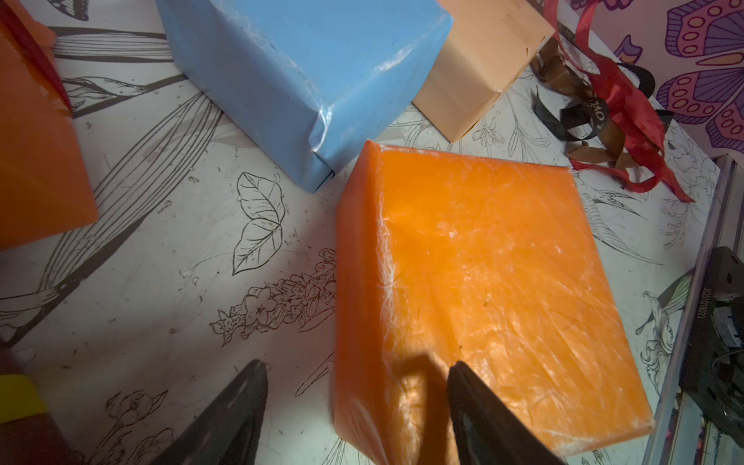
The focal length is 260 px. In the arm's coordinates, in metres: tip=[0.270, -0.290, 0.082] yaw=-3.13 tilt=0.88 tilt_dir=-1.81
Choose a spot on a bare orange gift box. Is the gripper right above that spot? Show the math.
Bare orange gift box: at (483, 282)
Spot straight below the gripper: (325, 361)
Error right in the picture ≈ 0.056 m
Error up in the picture ≈ 0.033 m
Picture right, in the arm's axes = (cos(yaw), sin(yaw)) = (cos(-3.13), sin(-3.13)) = (-1.000, -0.012)
Picture up, in the arm's axes = (-sin(yaw), cos(yaw)) = (0.012, -1.000)
Move = error right * picture right + error up * picture up = 0.056 * (-1.000, -0.012) + 0.033 * (0.012, -1.000) = (-0.056, -0.034) m
Target = tip + move = (0.270, -0.290) + (-0.056, -0.034) = (0.214, -0.324) m
Length of the move = sqrt((-0.056)^2 + (-0.034)^2) = 0.066 m
Lined up (within 0.02 m)? 0.066 >= 0.02, so no
